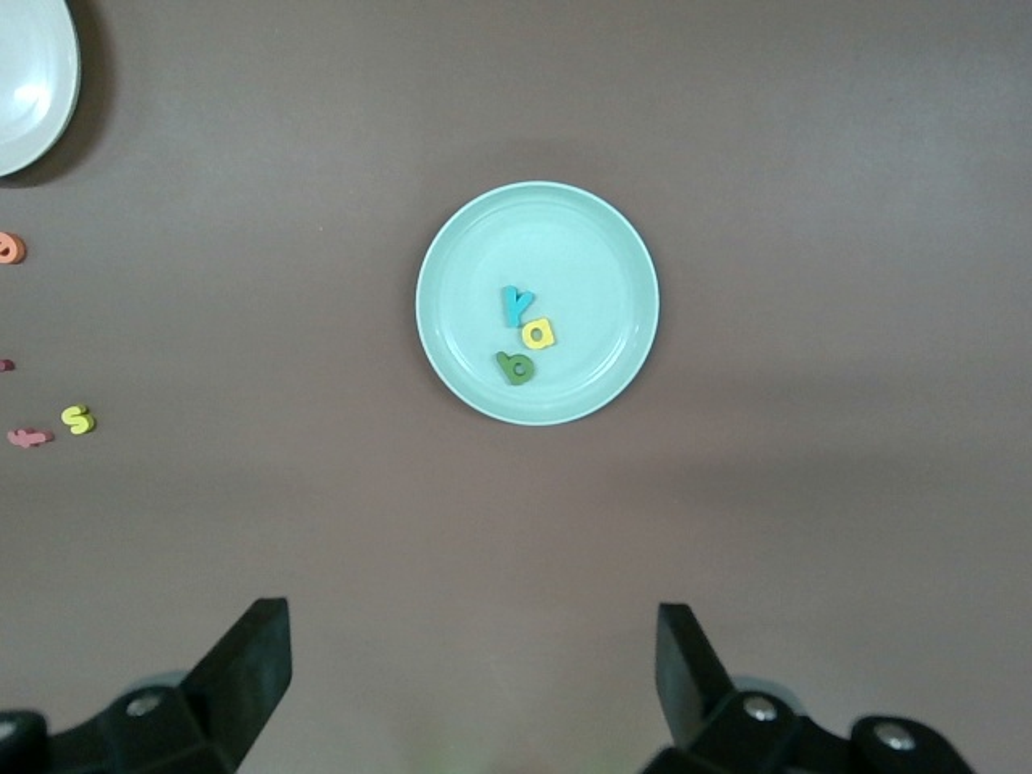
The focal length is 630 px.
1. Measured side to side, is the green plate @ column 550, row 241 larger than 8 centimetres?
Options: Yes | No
Yes
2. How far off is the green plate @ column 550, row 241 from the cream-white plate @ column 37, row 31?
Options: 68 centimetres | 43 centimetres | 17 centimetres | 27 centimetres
43 centimetres
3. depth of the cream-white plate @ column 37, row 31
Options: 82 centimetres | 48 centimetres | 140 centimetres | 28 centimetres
48 centimetres
